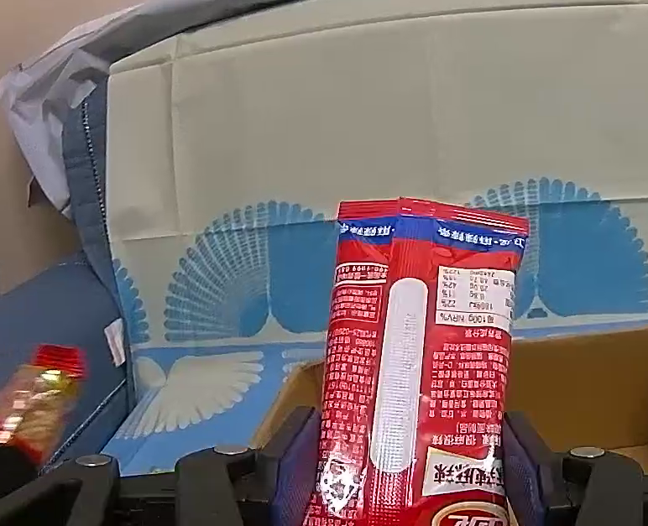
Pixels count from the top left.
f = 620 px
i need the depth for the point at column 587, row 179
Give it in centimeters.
63.8 cm or so.
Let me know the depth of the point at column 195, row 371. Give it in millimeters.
It's roughly 764 mm from the lens.
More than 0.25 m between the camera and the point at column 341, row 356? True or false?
False
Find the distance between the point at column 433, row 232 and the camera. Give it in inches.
It's roughly 7.0 in from the lens.
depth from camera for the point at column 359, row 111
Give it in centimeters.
Roughly 69.6 cm.
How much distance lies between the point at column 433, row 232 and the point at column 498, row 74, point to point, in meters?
Around 0.537 m.
